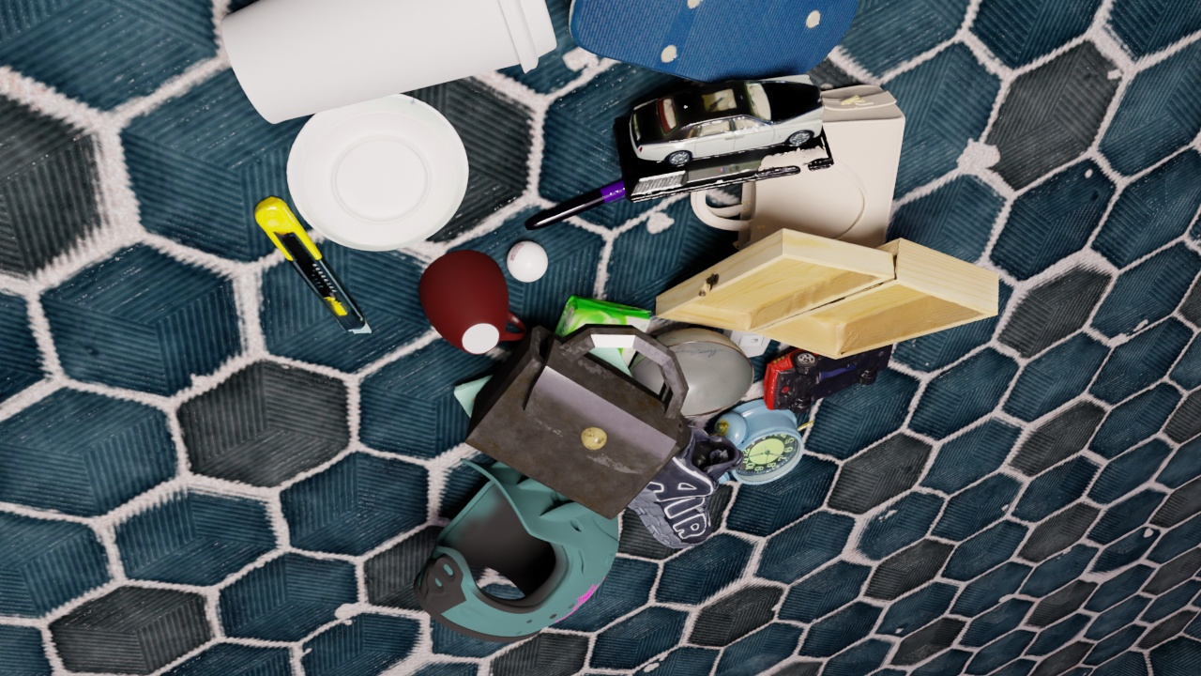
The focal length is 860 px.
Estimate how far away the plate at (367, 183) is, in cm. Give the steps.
Edges: (287, 172), (469, 172)
Physical size across the view ≈ 16.1 cm
Size in the image = 469 − 287 = 182 px
Distance = focal length × physical size / size in the image = 860 × 16.1 / 182 = 76.1 cm
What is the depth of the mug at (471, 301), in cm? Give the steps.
Edges: (446, 253), (486, 352)
Physical size across the view ≈ 10.5 cm
Size in the image = √((486 − 446)² + (352 − 253)²) = 107 px
Distance = focal length × physical size / size in the image = 860 × 10.5 / 107 = 84.4 cm
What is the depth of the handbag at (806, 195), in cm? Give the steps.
Edges: (689, 196), (893, 195)
Physical size across the view ≈ 20.9 cm
Size in the image = √((893 − 689)² + (196 − 195)²) = 204 px
Distance = focal length × physical size / size in the image = 860 × 20.9 / 204 = 88.1 cm
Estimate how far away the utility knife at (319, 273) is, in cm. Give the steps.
Edges: (261, 200), (365, 333)
Physical size across the view ≈ 15.7 cm
Size in the image = √((365 − 261)² + (333 − 200)²) = 169 px
Distance = focal length × physical size / size in the image = 860 × 15.7 / 169 = 79.9 cm
